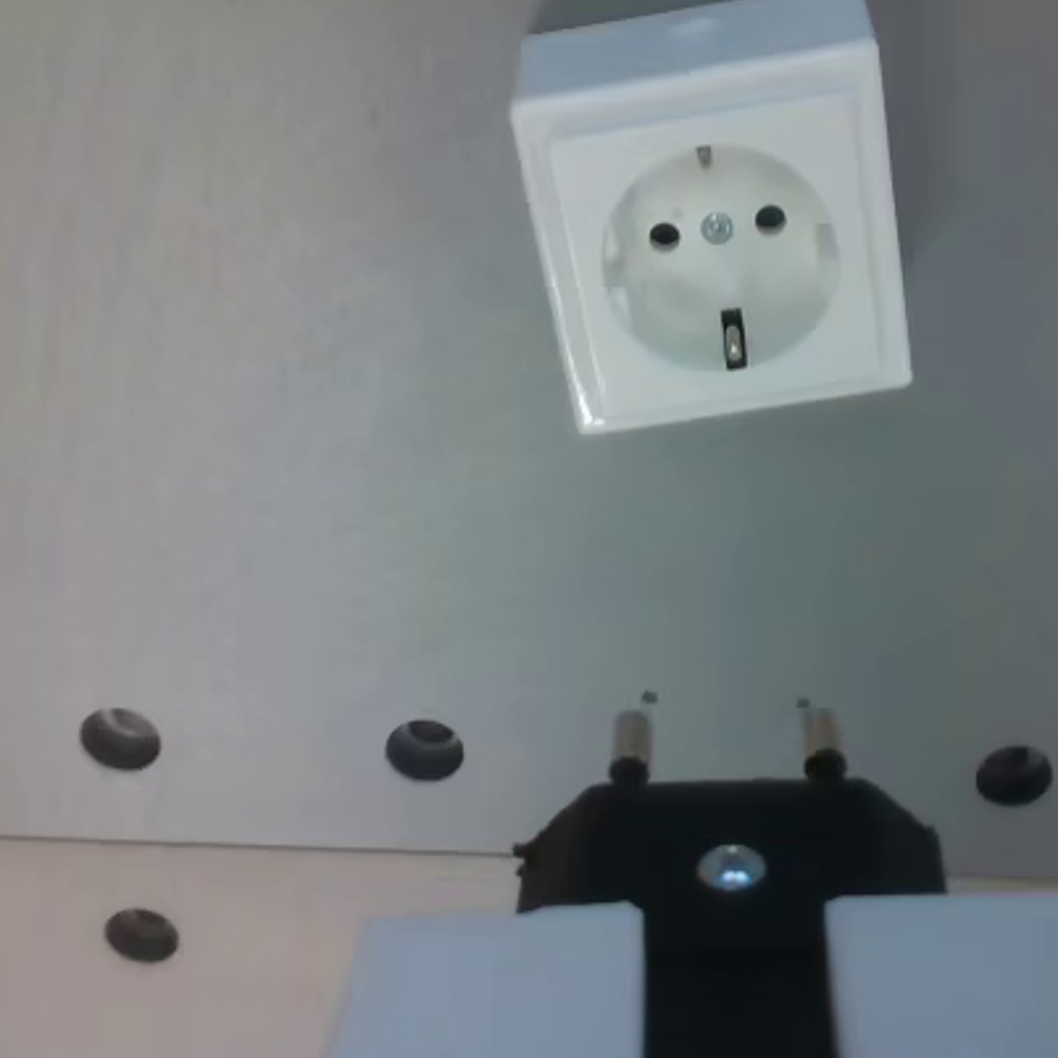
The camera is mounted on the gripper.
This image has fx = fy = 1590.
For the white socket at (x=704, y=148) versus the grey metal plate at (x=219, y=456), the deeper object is the grey metal plate.
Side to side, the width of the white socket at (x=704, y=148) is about 6.0 cm.
